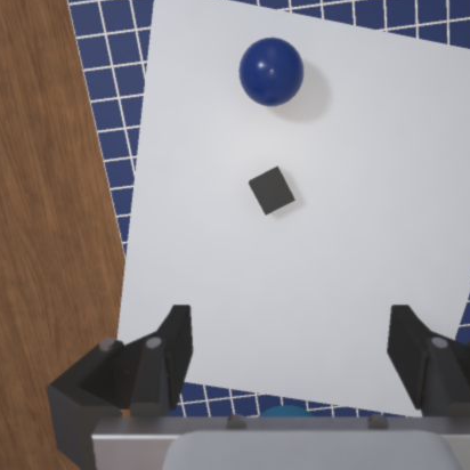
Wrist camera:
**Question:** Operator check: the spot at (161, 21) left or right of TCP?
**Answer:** left

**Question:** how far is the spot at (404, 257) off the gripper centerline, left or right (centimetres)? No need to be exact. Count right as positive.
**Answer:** 14

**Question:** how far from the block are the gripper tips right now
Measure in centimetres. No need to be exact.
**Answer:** 20

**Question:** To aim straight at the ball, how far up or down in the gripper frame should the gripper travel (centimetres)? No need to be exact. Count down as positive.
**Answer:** -12

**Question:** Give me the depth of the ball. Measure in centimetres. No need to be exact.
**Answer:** 27

